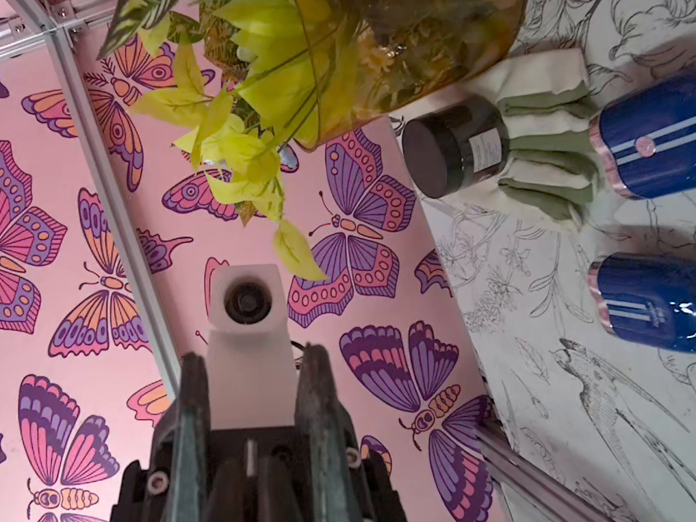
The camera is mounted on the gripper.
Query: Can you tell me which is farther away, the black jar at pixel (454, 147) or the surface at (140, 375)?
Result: The surface at (140, 375)
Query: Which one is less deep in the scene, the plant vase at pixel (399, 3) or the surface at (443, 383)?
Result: The plant vase at pixel (399, 3)
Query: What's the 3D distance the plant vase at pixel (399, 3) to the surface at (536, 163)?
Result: Approx. 15.9cm
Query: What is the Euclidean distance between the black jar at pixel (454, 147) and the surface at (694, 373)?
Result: Approx. 20.7cm
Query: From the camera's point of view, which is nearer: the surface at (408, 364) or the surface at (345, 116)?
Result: The surface at (345, 116)
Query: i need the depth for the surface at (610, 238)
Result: Approx. 37.5cm
